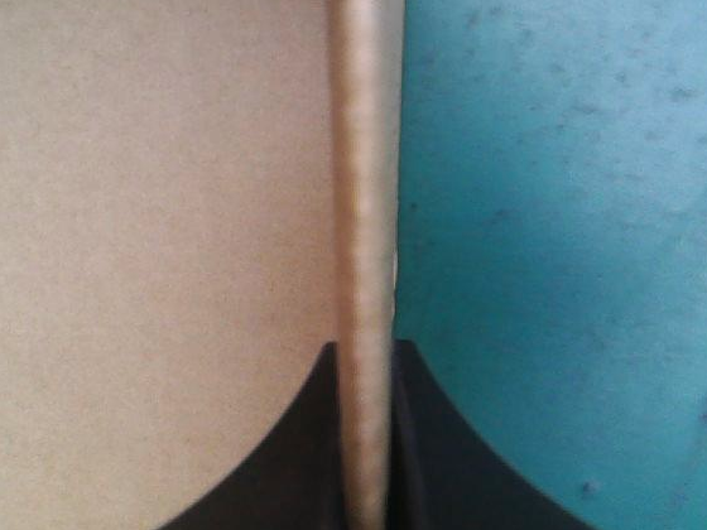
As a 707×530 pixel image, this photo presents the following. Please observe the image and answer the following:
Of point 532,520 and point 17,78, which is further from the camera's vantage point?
point 17,78

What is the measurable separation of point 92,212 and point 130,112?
1.21 inches

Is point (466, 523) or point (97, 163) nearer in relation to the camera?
point (466, 523)

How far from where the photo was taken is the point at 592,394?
0.161 m

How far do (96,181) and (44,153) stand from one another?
1.7 cm

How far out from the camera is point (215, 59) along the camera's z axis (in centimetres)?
15.8

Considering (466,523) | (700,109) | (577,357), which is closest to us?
(466,523)

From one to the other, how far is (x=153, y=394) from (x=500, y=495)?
13.7 cm

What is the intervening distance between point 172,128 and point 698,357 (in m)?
0.144

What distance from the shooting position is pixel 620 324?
15.5 cm

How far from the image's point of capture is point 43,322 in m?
0.189

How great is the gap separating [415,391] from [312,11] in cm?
9.8

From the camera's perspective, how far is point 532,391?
16.5 cm

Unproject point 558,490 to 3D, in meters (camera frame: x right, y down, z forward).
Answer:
(0.054, 0.059, 0.170)

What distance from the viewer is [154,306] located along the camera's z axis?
179 millimetres

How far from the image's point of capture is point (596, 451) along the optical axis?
165mm

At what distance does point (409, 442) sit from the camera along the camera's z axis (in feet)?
0.279

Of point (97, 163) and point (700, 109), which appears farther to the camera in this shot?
point (97, 163)

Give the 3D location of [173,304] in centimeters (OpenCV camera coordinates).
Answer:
(-5.1, 1.1, 17.8)

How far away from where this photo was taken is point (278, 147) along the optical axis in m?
0.160

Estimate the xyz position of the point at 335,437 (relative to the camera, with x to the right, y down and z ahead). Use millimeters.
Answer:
(-2, 23, 86)

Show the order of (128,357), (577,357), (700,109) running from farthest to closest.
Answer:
(128,357), (577,357), (700,109)
